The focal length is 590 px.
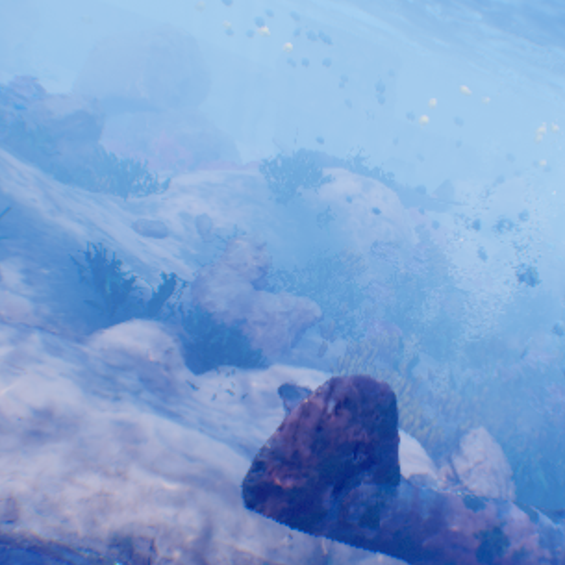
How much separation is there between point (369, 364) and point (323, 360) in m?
1.20

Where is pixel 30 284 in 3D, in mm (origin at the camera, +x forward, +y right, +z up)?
(11642, -4573, -13)

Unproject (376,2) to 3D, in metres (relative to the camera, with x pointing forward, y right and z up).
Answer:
(38.78, 6.49, 18.80)

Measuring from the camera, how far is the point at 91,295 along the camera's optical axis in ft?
41.0

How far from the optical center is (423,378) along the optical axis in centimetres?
1646

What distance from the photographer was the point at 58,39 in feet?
149

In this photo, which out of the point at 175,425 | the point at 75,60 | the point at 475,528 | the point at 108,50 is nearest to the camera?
the point at 475,528

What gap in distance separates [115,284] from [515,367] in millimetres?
12630

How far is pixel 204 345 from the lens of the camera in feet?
42.3

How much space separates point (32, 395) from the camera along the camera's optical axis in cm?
894

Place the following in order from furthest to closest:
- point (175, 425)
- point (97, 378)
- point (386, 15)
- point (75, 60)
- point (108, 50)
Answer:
point (75, 60) → point (386, 15) → point (108, 50) → point (97, 378) → point (175, 425)

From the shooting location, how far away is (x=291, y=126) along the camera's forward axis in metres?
45.8

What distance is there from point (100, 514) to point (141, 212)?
42.3ft

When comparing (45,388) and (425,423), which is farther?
(425,423)

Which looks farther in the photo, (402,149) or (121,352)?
(402,149)

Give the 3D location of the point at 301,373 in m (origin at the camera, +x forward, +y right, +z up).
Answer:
(12.31, 0.45, -1.86)

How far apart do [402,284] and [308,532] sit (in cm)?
1413

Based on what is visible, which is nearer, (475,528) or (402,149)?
(475,528)

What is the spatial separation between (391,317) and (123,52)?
20.7 m

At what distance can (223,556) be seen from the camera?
797 centimetres

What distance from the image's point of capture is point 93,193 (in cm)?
1919

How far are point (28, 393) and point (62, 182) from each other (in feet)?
34.5

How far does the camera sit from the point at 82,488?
8.09m
